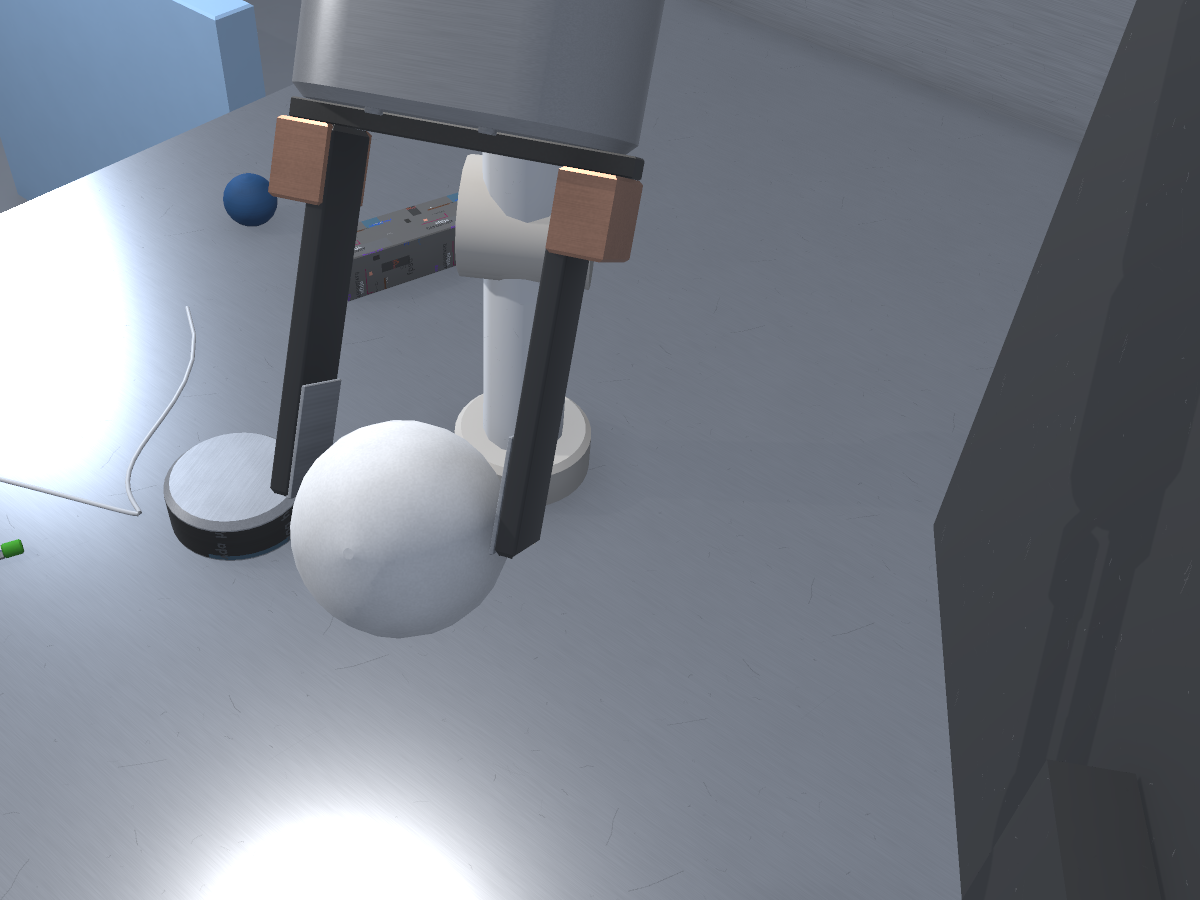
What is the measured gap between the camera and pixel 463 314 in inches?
36.33

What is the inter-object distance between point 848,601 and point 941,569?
5.42 inches

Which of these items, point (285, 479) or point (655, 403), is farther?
point (655, 403)

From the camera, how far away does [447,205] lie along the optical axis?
961mm

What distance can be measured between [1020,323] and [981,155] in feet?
2.264

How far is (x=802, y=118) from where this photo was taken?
1.187m

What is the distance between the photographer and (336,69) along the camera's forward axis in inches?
12.60

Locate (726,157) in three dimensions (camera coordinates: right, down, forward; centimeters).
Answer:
(11.9, -27.5, 112.2)

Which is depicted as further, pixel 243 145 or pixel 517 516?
pixel 243 145

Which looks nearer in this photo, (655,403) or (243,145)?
(655,403)

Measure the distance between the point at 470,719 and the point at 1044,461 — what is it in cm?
34.5

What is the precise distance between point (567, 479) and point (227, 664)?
236mm

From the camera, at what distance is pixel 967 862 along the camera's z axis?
490mm

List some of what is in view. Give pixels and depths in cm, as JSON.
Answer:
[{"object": "ball", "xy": [397, 529], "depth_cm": 33.5}]

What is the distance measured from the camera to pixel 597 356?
897mm

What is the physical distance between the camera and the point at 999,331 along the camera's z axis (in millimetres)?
955

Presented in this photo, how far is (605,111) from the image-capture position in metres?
0.313

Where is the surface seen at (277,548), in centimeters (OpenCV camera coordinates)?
(-19.8, 6.1, 73.5)
